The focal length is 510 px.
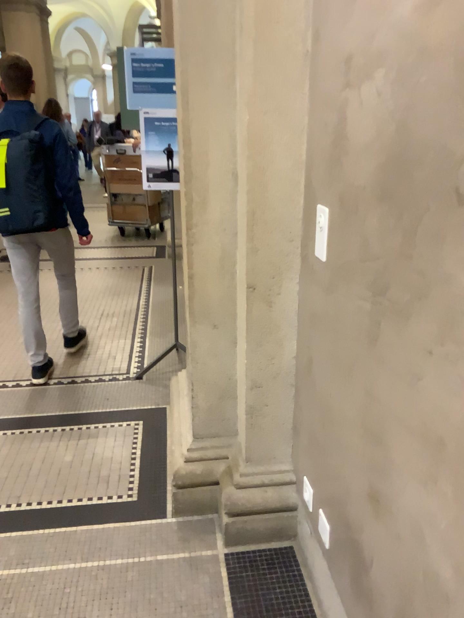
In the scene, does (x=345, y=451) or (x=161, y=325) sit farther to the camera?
(x=161, y=325)

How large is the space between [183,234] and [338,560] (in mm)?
1102

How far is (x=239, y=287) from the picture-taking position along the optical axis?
66.5 inches

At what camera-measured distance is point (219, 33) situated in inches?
60.2

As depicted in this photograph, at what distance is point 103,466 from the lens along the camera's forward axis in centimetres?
229

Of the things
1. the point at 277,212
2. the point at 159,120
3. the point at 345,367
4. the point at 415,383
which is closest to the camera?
the point at 415,383

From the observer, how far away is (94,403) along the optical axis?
2797 mm

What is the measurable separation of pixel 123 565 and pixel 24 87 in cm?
238

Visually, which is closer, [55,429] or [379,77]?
[379,77]

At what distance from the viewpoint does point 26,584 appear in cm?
171

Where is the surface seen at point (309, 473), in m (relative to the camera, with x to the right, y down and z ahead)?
(0.25, 0.53, 1.65)

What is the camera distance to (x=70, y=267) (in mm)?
3059

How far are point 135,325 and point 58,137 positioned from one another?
1510 mm

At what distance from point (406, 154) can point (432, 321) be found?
297 mm

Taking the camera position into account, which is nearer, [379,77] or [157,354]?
[379,77]

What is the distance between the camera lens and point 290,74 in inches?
56.3

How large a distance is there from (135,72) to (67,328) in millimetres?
1559

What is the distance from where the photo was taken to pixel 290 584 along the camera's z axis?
170cm

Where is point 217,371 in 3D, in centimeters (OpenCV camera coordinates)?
(-6, 24, 191)

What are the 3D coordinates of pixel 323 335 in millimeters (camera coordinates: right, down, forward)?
(253, 79, 1424)

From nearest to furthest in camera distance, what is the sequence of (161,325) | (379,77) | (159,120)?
(379,77), (159,120), (161,325)

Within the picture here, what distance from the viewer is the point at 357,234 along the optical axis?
44.8 inches

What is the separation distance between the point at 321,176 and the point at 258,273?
0.38m
